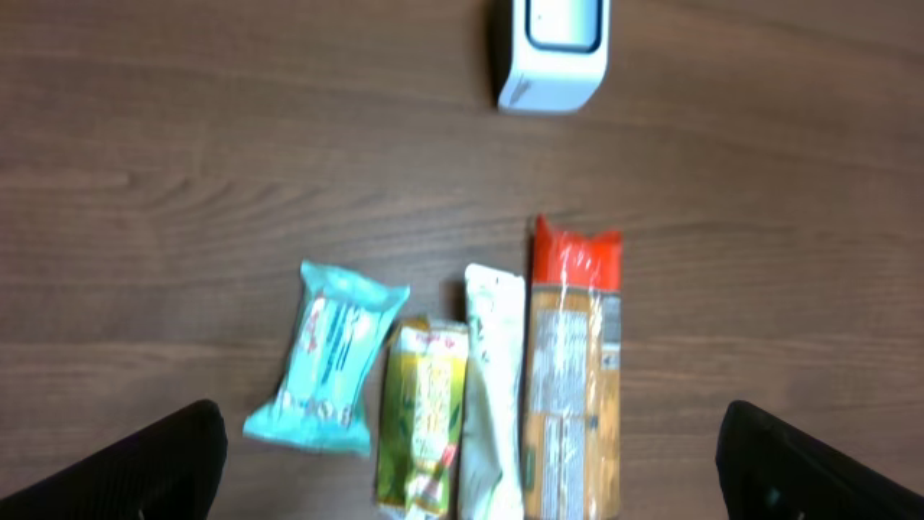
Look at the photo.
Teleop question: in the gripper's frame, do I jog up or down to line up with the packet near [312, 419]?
down
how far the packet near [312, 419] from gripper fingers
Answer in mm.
260
